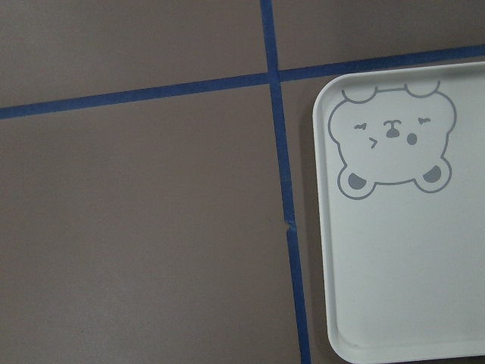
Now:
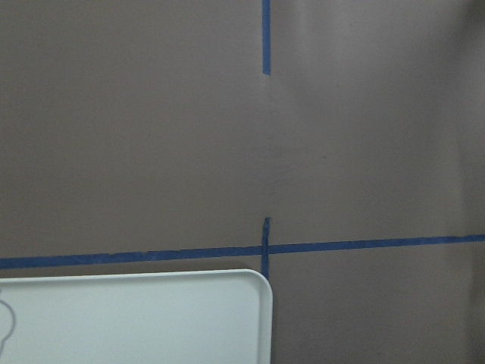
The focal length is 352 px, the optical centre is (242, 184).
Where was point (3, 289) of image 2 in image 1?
[441, 81]
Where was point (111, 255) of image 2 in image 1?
out of view
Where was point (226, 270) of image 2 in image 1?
out of view
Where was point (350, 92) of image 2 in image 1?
out of view
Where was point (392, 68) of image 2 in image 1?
out of view
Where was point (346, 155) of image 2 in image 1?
out of view
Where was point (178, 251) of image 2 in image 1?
out of view
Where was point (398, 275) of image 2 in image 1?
out of view
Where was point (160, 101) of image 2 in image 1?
out of view
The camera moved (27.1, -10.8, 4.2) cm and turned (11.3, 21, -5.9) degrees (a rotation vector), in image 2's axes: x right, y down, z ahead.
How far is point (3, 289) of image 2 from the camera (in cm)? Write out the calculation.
In image 1: (441, 81)
Lens distortion: small
Without the rotation = (441, 81) rotated by (-11.3, -21, 5.9) degrees = (296, 173)
Disparity in x = 296 - 3 = 293 px
Pixels from centre = 296 - 242 = 54 px
Depth = (focal length * move right - pixels from centre * move ahead) / disparity = (352 * 27.1 - 54 * 4.2) / 293 = (9539.2 - 226.8) / 293 = 9312.4 / 293 = 31.8 cm
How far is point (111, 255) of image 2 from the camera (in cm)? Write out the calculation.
In image 1: out of view, so can't triangulate
Depth: about 35.2 cm
